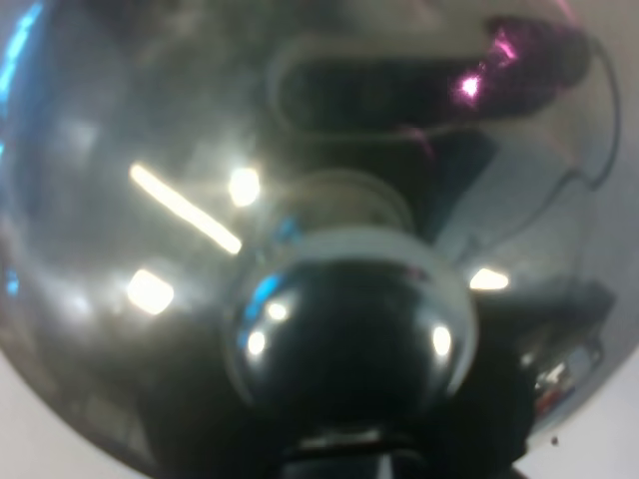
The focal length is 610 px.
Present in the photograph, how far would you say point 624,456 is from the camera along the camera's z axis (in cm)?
22.5

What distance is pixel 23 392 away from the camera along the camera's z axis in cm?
20.6

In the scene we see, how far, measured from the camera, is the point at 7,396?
0.206 metres

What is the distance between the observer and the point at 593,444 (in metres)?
0.223

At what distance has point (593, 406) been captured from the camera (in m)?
0.220

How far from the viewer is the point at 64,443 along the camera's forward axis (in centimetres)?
21.1

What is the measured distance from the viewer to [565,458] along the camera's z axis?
8.78 inches

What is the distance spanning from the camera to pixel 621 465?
0.739 feet
